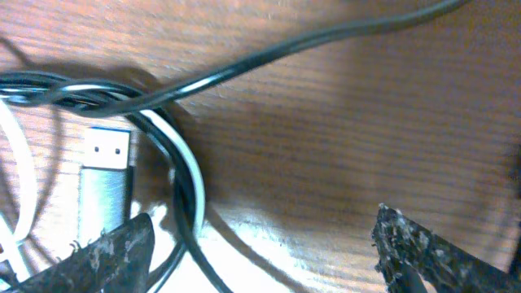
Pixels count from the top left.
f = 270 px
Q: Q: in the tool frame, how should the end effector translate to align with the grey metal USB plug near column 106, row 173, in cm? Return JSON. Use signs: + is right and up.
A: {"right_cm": -6.0, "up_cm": 1.8}
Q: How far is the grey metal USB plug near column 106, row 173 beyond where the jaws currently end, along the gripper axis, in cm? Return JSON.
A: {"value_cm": 1.8}
